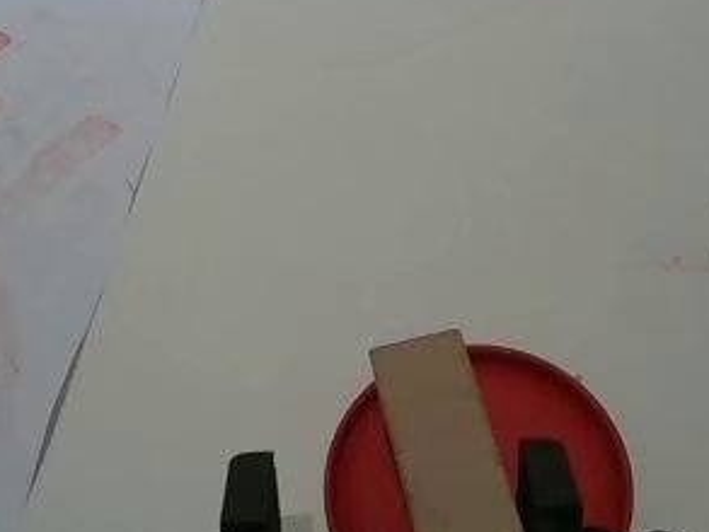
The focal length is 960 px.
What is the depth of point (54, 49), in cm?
28.9
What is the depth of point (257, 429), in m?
0.22
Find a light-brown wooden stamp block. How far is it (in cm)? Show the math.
Position in the image: (448, 467)
Edges: (405, 488), (501, 462)
Size in the image = √((501 − 405)² + (488 − 462)²) = 99 px
True size ≈ 1.7 cm
Distance from the camera = focal length × true size / size in the image = 960 × 1.7 / 99 = 16.5 cm
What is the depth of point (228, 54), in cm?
28.5
